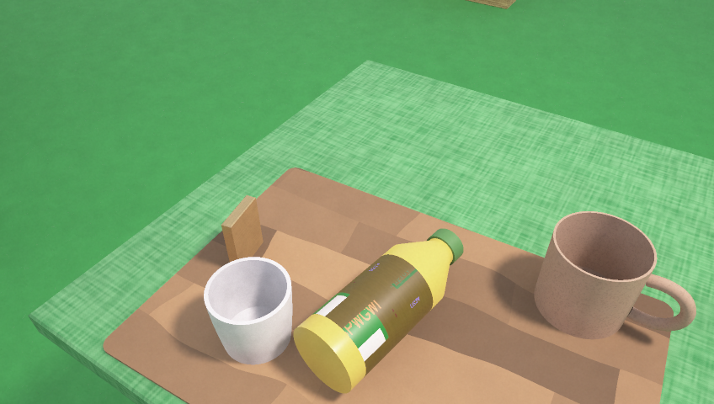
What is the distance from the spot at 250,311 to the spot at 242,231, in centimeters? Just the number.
6.9
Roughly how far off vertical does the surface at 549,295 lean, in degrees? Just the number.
1
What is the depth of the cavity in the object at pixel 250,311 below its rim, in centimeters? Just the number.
5.2
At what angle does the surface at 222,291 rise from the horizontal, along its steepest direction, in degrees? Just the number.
86
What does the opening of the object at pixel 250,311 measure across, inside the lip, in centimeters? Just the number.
5.7
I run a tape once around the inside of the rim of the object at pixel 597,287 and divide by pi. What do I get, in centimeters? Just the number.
7.1
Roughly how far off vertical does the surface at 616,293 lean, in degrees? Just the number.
0
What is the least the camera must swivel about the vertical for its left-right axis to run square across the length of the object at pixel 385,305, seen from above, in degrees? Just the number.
42
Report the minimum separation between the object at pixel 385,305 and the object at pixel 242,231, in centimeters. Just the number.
10.1
